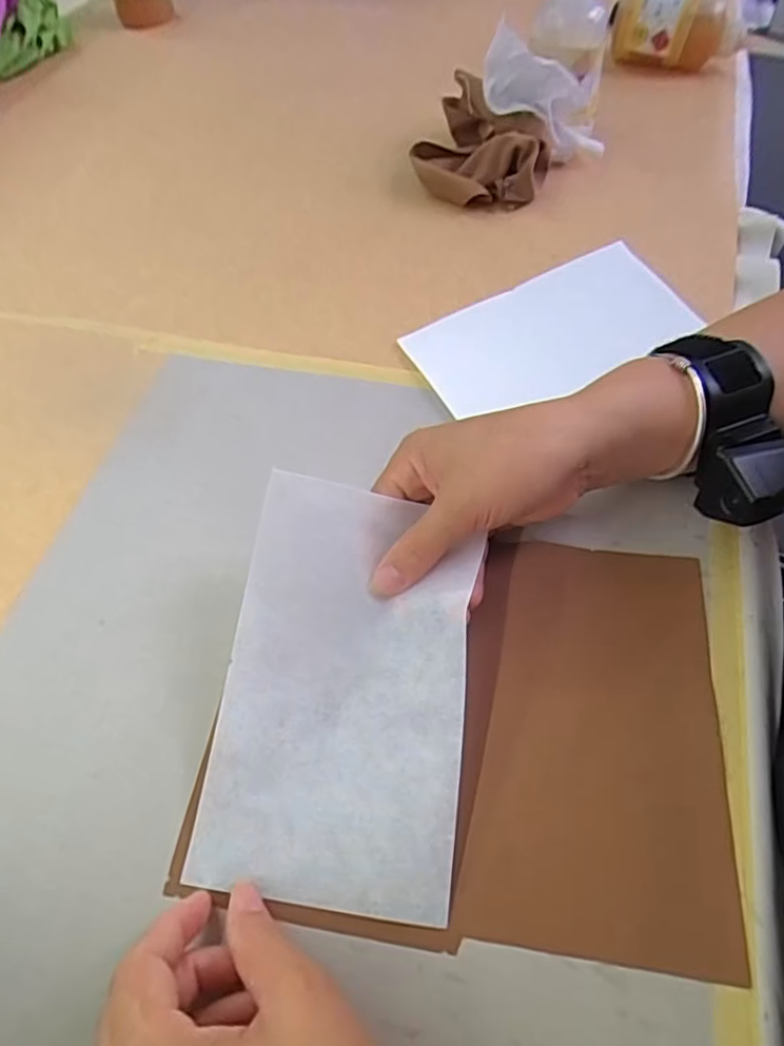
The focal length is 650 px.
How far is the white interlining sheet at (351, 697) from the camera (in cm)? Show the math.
Endpoints: (386, 498), (311, 908)
Real size ≈ 18.2 cm
Apparent size = √((386 − 311)² + (908 − 498)²) = 417 px
Depth = focal length × real size ÷ apparent size = 650 × 18.2 ÷ 417 = 28.4 cm
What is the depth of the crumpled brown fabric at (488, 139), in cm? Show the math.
Endpoints: (420, 141), (528, 204)
Real size ≈ 10.3 cm
Apparent size = √((528 − 420)² + (204 − 141)²) = 125 px
Depth = focal length × real size ÷ apparent size = 650 × 10.3 ÷ 125 = 53.6 cm
